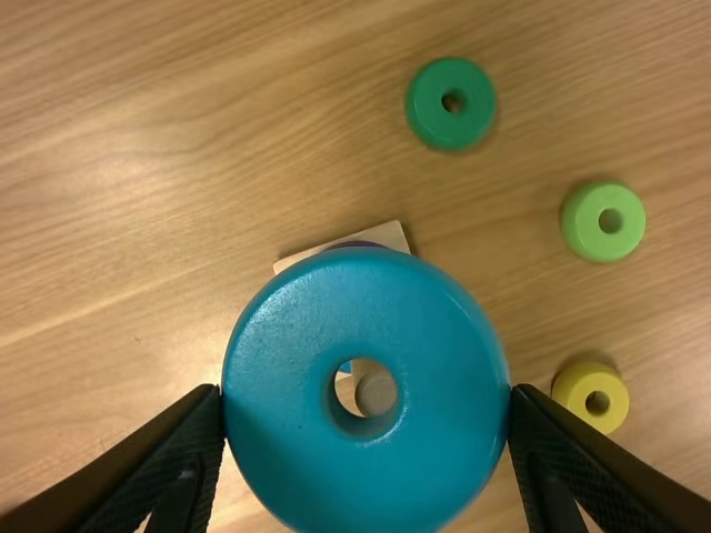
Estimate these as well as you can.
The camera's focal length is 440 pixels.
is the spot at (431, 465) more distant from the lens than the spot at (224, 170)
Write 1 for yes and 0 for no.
0
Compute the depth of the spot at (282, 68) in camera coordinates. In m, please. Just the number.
0.282
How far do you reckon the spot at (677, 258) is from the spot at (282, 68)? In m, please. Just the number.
0.302
